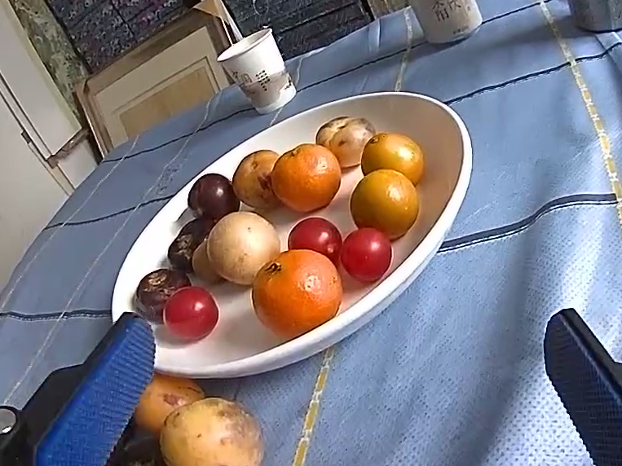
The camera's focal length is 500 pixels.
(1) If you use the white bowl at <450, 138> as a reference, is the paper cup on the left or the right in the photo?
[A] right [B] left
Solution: B
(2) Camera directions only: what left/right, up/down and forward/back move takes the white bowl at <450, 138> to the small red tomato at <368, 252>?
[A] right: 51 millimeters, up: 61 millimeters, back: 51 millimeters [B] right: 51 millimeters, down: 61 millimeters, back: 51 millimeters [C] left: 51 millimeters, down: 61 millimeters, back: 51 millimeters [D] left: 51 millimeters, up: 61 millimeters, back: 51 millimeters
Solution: C
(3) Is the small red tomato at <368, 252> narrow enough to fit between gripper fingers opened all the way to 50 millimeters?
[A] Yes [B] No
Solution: A
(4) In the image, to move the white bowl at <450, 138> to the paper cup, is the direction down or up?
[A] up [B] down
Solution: A
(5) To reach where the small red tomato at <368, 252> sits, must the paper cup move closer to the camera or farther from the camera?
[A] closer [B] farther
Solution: A
